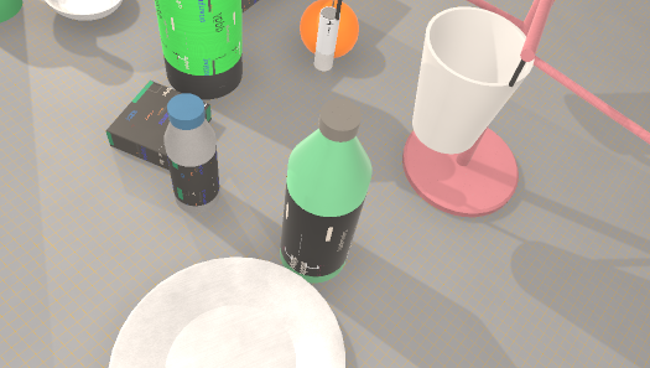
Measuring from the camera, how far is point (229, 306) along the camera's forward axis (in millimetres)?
553

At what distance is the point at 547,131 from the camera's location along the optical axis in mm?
723

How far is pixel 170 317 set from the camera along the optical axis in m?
0.54

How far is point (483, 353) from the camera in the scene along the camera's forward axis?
21.85 inches

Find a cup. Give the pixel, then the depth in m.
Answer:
(473,56), 0.496 m

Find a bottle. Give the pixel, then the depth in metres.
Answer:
(192, 155), 0.526 metres

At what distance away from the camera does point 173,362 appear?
521 mm

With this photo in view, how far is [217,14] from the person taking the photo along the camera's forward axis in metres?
0.59
